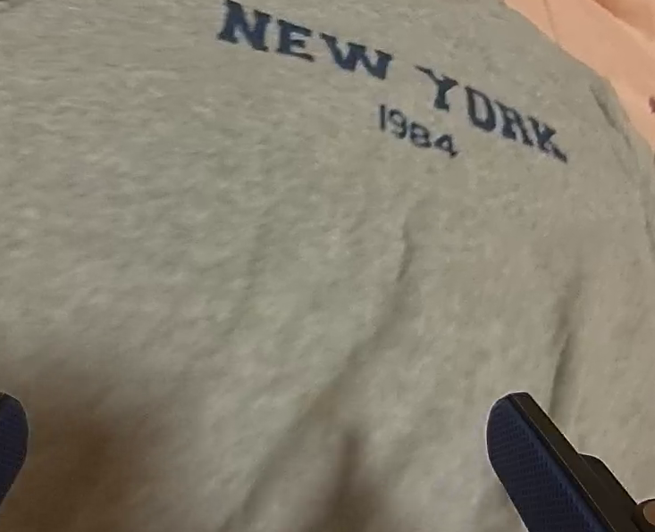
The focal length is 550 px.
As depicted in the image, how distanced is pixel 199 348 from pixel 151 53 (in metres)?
0.132

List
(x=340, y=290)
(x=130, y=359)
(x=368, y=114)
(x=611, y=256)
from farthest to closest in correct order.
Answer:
(x=611, y=256) → (x=368, y=114) → (x=340, y=290) → (x=130, y=359)

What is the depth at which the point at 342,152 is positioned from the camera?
0.239 meters

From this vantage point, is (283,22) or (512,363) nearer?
(512,363)

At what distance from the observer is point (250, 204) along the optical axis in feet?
0.673

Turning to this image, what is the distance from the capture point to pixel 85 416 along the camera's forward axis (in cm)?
14.6

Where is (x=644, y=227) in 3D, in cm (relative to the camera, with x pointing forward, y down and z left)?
(33.1, -2.4, -21.8)

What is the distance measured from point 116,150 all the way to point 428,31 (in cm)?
22.1

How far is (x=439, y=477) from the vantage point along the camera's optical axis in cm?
17.7

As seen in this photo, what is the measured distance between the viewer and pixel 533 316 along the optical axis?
23.9cm

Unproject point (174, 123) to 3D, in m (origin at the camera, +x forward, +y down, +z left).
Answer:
(0.207, -0.056, 0.060)

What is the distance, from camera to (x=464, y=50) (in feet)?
1.085

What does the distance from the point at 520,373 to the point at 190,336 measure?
135 millimetres

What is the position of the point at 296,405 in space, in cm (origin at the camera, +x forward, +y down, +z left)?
(17.5, 4.5, 1.0)

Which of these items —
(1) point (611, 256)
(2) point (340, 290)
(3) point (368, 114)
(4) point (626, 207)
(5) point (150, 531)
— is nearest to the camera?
(5) point (150, 531)

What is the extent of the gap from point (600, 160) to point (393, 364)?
0.814 feet

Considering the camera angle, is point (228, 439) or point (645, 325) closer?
point (228, 439)

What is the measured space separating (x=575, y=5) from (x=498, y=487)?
19.67 inches

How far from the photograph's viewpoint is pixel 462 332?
0.694 feet

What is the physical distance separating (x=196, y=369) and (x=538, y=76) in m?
0.324

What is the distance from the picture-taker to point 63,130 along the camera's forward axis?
0.604 feet

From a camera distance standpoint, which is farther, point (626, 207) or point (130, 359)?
point (626, 207)

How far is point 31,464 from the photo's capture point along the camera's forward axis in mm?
132
